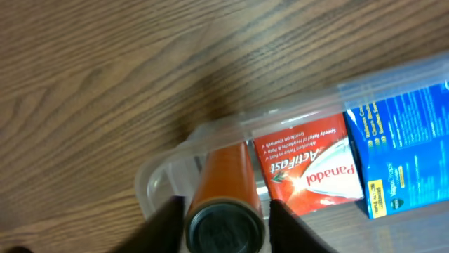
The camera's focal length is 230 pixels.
**Before grasping the container at (410,231), what lateral and vertical alignment move is needed?**
Right 18.8 cm, then down 12.3 cm.

**how far ahead along the gripper direction is the container at (410,231)**
8.8 cm.

